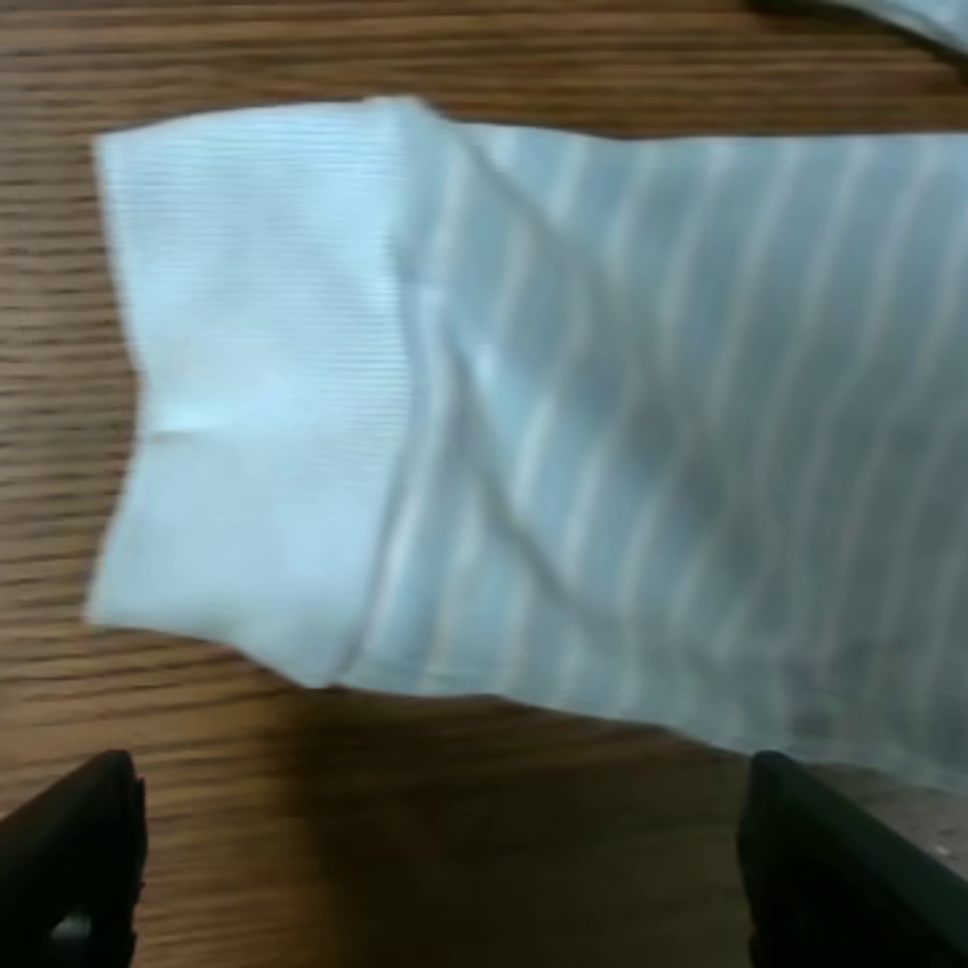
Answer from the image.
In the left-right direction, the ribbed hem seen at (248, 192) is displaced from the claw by 2.3 centimetres left.
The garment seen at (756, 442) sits 7.3 centimetres from the gripper's fingertips.
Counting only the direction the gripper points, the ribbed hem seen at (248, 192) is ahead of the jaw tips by 3.6 centimetres.
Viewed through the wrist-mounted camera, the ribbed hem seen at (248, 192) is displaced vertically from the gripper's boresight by 5.8 centimetres up.
